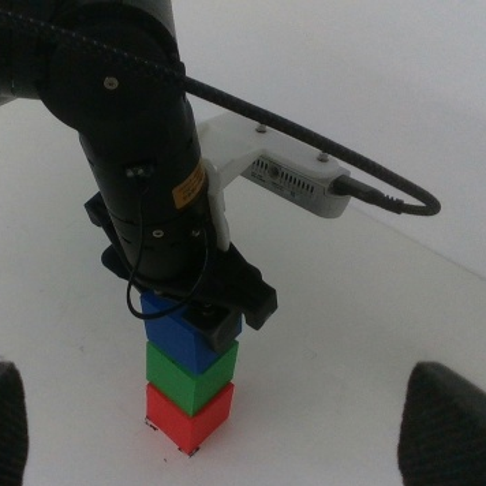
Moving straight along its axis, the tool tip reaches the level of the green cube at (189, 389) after 27.8 cm.
